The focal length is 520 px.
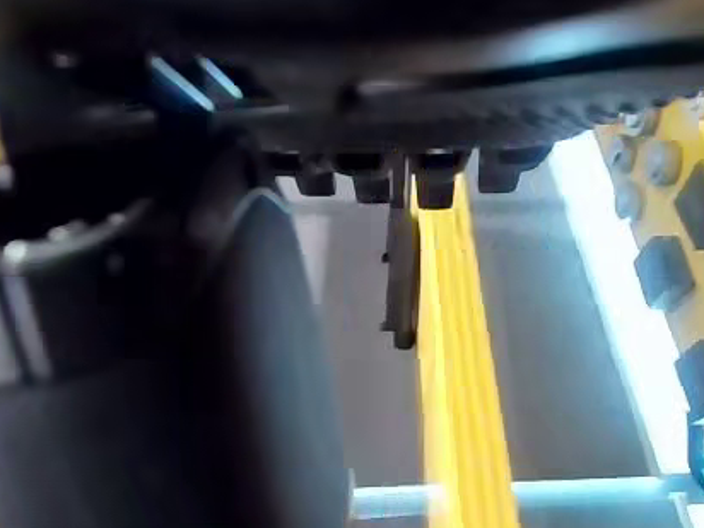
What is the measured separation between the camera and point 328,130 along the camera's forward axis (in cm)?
6.9

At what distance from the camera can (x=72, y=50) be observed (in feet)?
0.17

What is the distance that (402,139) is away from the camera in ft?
0.24

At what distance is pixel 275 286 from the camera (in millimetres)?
61

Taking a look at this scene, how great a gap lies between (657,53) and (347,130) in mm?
37

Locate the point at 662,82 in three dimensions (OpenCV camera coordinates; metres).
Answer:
(0.037, -0.022, 0.060)

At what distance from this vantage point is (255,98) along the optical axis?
61 millimetres

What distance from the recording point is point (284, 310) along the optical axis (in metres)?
0.06

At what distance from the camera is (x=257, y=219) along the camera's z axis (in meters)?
0.06

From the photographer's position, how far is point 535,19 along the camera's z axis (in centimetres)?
5.0

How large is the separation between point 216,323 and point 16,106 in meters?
0.03

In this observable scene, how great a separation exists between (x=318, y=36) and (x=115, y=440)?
0.140ft

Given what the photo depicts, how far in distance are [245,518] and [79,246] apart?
0.105 feet

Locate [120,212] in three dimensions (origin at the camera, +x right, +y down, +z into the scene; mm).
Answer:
(-22, -5, 49)

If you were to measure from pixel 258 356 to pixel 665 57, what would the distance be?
0.183 ft

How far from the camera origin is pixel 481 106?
0.212ft

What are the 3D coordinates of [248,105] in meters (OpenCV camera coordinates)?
(-0.013, -0.019, 0.062)
